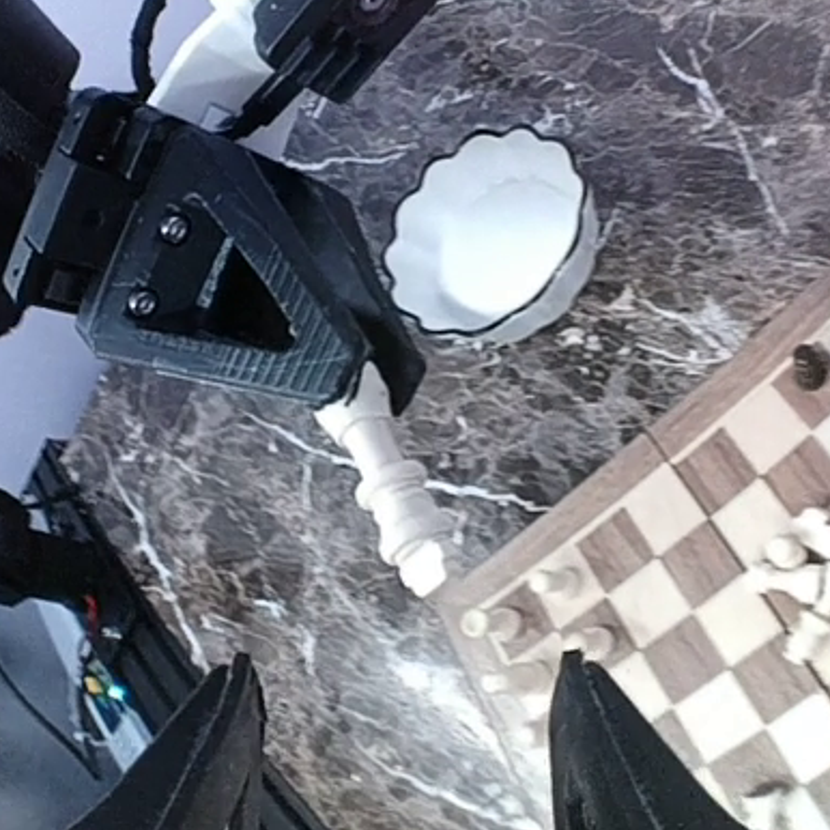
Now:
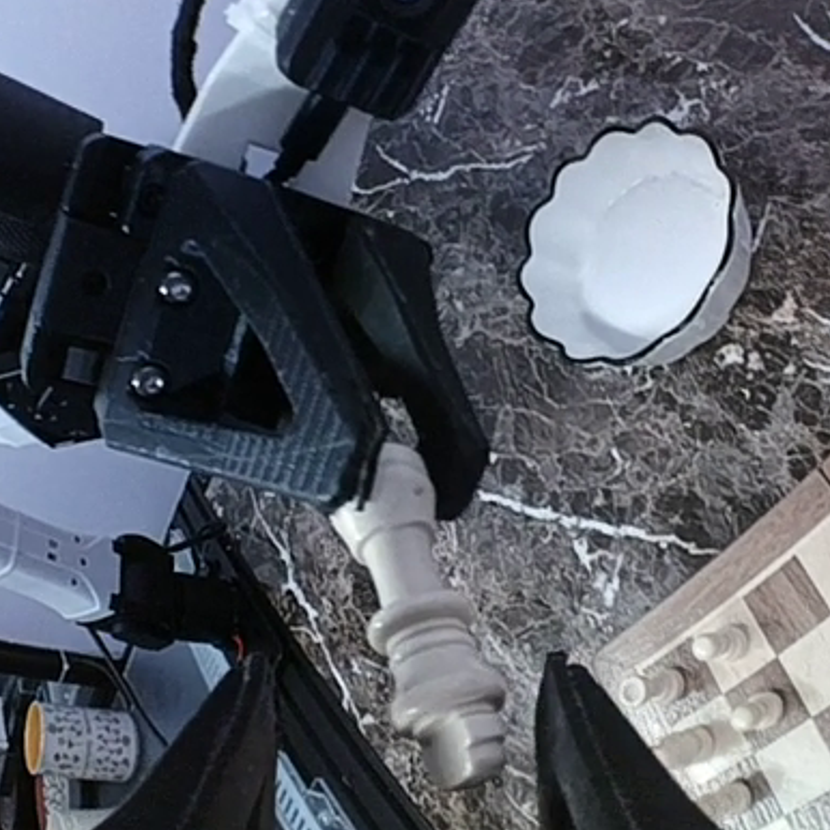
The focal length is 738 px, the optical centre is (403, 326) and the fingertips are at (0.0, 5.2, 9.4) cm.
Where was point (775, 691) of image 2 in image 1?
[605, 626]
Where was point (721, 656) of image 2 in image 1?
[556, 594]
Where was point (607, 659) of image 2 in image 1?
[448, 602]
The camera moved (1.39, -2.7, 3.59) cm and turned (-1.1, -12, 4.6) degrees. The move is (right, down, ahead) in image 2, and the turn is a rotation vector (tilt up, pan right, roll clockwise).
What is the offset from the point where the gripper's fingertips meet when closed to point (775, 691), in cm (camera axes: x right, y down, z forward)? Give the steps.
Match in image 1: (605, 626)
Lens distortion: too large to triangulate
Depth by eye ≈ 24.8 cm
Right of the camera ≈ 15.1 cm
Down from the camera ≈ 14.8 cm
From the fingertips = (right, down, depth) - fingertips = (15.1, 14.8, 24.8) - (0.0, 5.2, 9.4) = (15.1, 9.6, 15.4) cm
Between the fingers? no
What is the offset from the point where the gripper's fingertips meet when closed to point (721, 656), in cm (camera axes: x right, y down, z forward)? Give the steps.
Match in image 1: (556, 594)
Lens distortion: too large to triangulate
Depth by eye ≈ 25.9 cm
Right of the camera ≈ 12.8 cm
Down from the camera ≈ 13.3 cm
From the fingertips = (right, down, depth) - fingertips = (12.8, 13.3, 25.9) - (0.0, 5.2, 9.4) = (12.8, 8.1, 16.5) cm
Between the fingers? no
